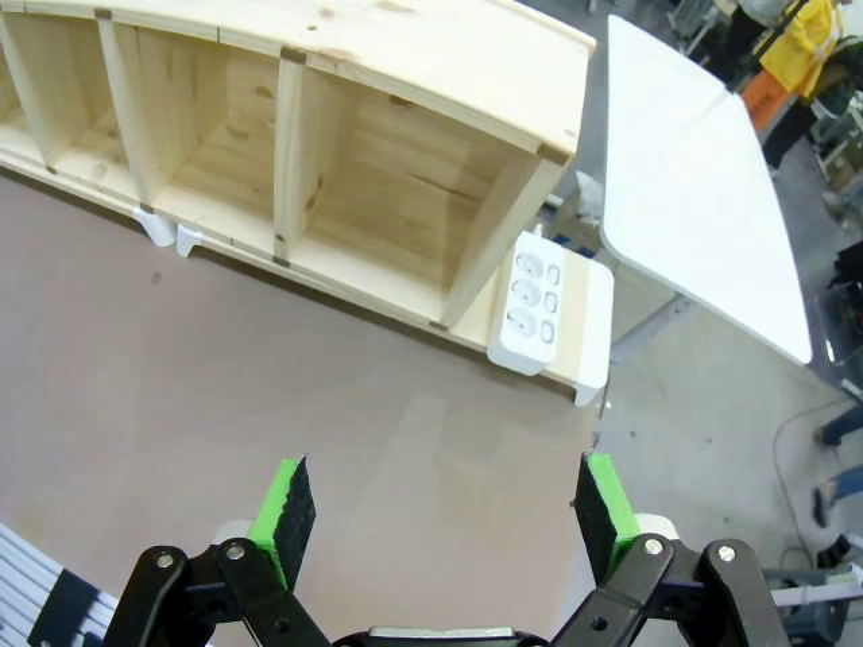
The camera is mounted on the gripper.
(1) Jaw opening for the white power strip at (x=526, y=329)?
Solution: Approx. 7.8cm
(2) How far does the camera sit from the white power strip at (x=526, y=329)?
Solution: Approx. 53.5cm
